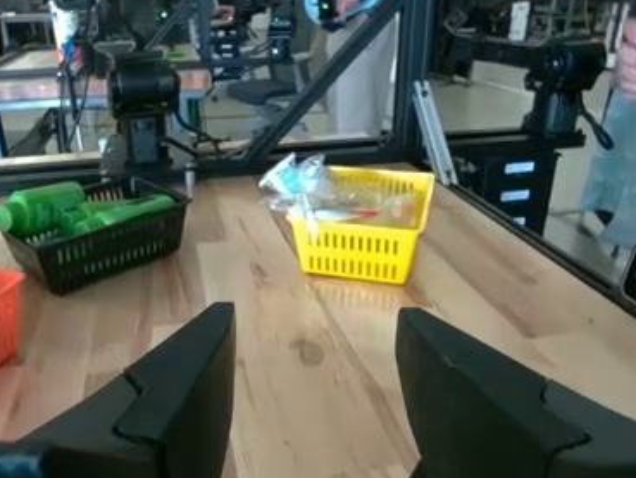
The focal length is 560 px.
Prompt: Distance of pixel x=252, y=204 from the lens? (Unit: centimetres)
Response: 65.8 centimeters

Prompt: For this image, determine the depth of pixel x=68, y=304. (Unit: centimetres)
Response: 44.4 centimeters

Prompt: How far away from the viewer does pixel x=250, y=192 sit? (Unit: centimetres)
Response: 69.6 centimeters

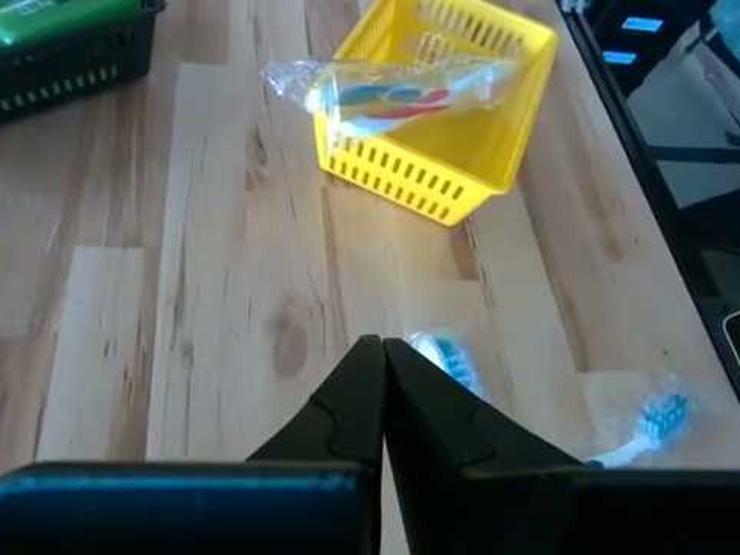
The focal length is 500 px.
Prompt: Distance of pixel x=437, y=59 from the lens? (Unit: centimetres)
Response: 35.5 centimeters

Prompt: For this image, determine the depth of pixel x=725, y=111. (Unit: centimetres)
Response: 187.8 centimeters

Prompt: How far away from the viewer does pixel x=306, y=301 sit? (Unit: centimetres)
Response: 26.3 centimeters

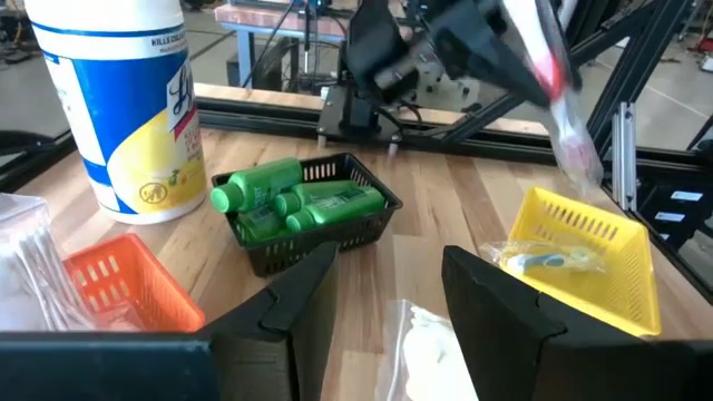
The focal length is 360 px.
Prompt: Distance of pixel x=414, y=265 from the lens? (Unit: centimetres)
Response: 35.8 centimeters

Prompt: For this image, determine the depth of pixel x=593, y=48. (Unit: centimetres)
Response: 45.7 centimeters

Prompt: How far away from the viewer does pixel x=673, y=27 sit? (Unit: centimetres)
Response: 44.5 centimeters

